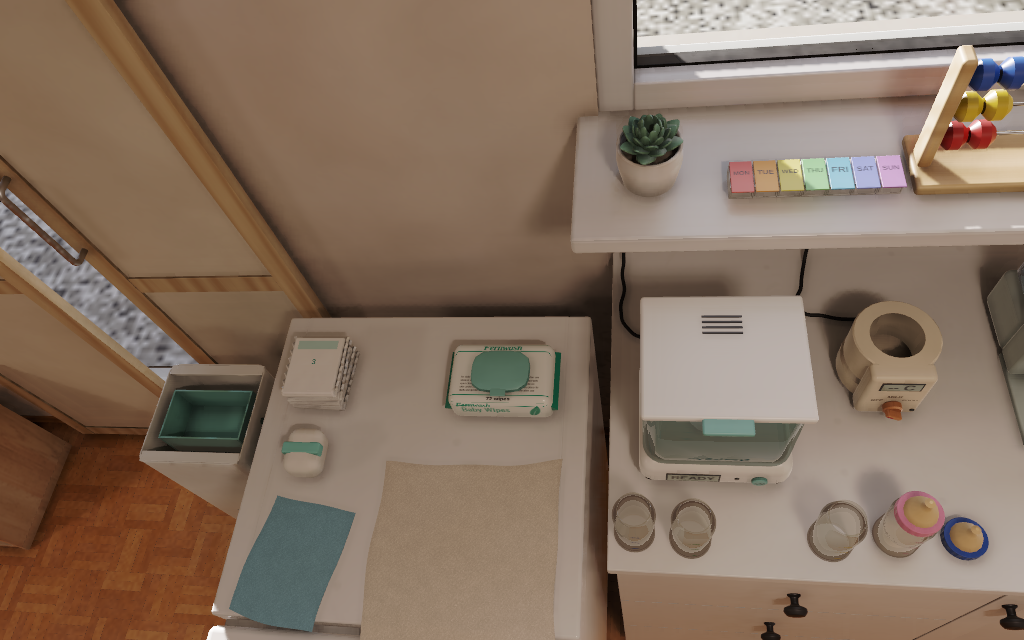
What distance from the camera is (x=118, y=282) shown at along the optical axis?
1.482 meters

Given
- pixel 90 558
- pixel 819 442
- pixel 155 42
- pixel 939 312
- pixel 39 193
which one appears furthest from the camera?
pixel 90 558

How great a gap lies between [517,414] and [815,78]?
2.093 ft

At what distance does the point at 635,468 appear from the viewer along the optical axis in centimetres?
110.7

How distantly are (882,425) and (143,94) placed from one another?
45.48 inches

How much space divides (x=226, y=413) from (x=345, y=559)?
0.625 meters

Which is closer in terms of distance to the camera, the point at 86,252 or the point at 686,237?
the point at 686,237

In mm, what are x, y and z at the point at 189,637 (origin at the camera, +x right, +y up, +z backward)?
(-843, -829, -1937)

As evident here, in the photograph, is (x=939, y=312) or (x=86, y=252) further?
(x=86, y=252)

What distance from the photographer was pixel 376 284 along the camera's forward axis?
1486 millimetres

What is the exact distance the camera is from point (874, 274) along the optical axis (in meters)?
1.215

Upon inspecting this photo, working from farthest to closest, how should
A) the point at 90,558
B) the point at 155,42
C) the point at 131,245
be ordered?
the point at 90,558
the point at 131,245
the point at 155,42

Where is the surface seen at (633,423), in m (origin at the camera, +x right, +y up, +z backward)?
(0.188, -0.160, -1.145)

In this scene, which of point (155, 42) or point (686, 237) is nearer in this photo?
point (686, 237)

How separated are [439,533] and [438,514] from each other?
0.095 feet

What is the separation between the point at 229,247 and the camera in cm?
135.2

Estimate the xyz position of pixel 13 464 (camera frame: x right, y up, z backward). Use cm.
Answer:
(-140.0, -40.6, -208.3)

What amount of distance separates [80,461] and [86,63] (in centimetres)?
165.9

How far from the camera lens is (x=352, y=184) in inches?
48.24

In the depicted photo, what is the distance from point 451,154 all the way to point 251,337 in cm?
76.4

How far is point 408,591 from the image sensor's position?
3.520ft

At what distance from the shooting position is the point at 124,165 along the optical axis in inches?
46.33

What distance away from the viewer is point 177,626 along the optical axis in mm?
1957
